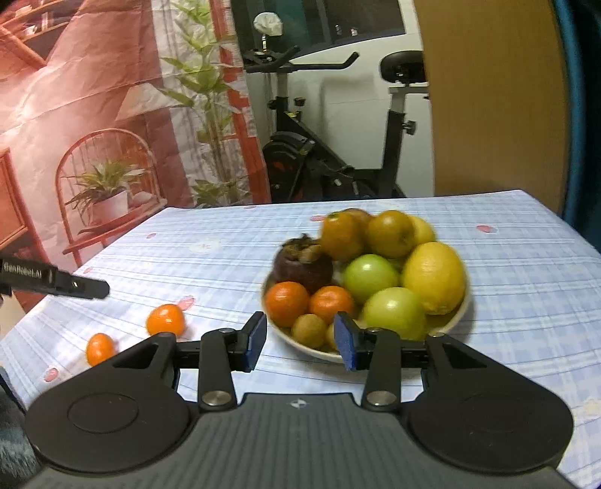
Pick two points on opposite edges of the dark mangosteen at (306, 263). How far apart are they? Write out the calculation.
Real size ≈ 5.4 cm
Edges: (277, 253), (332, 272)
Size in pixels = sqrt((332 - 277)^2 + (272 - 253)^2) = 58 px
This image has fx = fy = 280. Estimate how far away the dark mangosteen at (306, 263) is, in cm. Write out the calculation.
Distance from the camera = focal length * real size / size in pixels = 280 * 5.4 / 58 = 26.1 cm
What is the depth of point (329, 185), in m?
1.239
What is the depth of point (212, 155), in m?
1.094
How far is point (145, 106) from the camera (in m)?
0.833
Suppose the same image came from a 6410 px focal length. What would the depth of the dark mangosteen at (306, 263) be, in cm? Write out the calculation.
Distance from the camera = focal length * real size / size in pixels = 6410 * 5.4 / 58 = 596.8 cm
